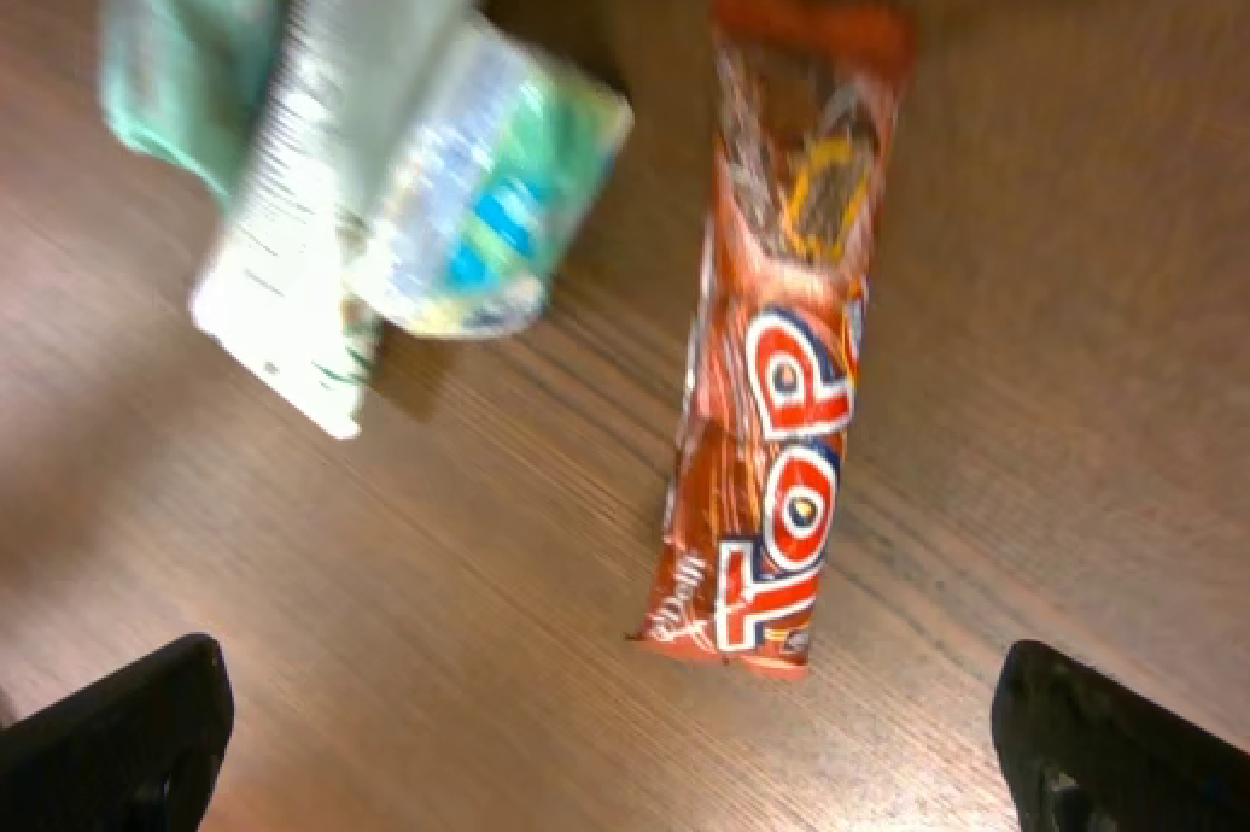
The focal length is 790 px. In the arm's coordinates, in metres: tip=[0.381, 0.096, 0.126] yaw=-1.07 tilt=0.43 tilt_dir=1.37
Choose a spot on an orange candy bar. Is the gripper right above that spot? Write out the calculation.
Orange candy bar: pixel (787, 423)
Spot straight below the gripper: (759, 468)
Gap right in the image ~ 0.007 m
Gap up in the image ~ 0.013 m
Image right, in the arm's axes = (cos(yaw), sin(yaw)) = (cos(-1.07), sin(-1.07)) = (0.480, -0.877)
Image up, in the arm's axes = (-sin(yaw), cos(yaw)) = (0.877, 0.480)
Move = gap right * image right + gap up * image up = 0.007 * (0.480, -0.877) + 0.013 * (0.877, 0.480) = (0.015, 0.000) m
Goal = tip + move = (0.381, 0.096) + (0.015, 0.000) = (0.396, 0.096) m
Length of the move = sqrt(0.015**2 + 0.000**2) = 0.015 m
Lined up (within 0.02 m)? 0.015 < 0.02, so yes
